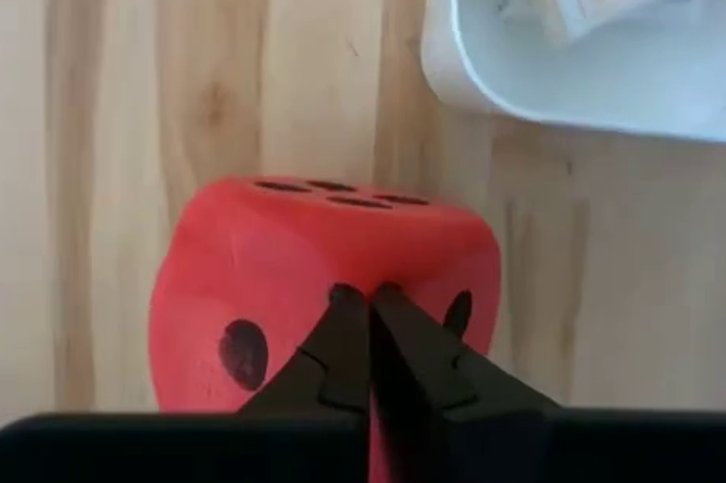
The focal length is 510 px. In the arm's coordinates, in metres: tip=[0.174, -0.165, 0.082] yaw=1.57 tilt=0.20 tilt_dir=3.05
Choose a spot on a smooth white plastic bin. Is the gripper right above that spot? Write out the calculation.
Smooth white plastic bin: pixel (709, 80)
Where the gripper would land: (342, 228)
Error right in the picture: about 0.134 m
Error up in the picture: about 0.057 m
Picture right, in the arm's axes = (cos(yaw), sin(yaw)) = (cos(1.57), sin(1.57)) = (0.001, 1.000)
Picture up, in the arm's axes = (-sin(yaw), cos(yaw)) = (-1.000, 0.001)
Move = error right * picture right + error up * picture up = 0.134 * (0.001, 1.000) + 0.057 * (-1.000, 0.001) = (-0.057, 0.134) m
Target = tip + move = (0.174, -0.165) + (-0.057, 0.134) = (0.117, -0.031) m
Distance to move = sqrt((-0.057)^2 + 0.134^2) = 0.146 m
Lined up (within 0.02 m)? 0.146 >= 0.02, so no
